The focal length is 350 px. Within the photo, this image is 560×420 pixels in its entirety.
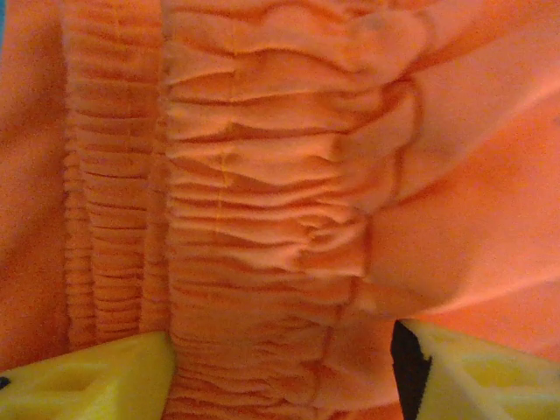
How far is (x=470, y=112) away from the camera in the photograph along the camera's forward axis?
7.7cm

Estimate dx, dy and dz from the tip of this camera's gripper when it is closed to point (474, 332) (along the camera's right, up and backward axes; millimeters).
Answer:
(59, -2, -9)

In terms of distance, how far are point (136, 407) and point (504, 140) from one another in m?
0.106

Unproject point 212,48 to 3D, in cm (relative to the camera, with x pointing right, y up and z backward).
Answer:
(-1.3, 3.3, -7.0)

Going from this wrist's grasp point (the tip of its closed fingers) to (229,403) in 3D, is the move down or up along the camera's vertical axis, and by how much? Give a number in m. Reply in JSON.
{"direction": "down", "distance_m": 0.017}

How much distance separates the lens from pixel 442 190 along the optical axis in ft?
0.279

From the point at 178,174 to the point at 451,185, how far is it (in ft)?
0.215

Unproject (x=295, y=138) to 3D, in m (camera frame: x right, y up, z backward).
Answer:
(0.004, 0.016, -0.075)

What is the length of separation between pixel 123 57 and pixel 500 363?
0.337 ft

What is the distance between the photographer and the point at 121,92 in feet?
0.253

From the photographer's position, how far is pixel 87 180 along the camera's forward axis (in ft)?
0.265

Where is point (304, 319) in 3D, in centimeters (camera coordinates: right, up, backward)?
(0.7, -2.8, -8.8)

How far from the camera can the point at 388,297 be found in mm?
87

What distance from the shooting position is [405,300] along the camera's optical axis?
0.285 feet

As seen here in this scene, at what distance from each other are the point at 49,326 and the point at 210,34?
0.263 feet

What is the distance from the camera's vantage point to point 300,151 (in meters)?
0.075

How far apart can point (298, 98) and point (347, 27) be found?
0.018m

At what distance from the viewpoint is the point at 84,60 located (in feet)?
0.244

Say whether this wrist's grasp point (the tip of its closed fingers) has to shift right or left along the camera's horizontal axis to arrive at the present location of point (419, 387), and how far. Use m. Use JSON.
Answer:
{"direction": "right", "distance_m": 0.030}

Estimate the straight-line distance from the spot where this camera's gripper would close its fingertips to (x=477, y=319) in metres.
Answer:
0.060

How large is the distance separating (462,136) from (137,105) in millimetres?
75

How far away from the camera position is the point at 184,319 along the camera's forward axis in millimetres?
82
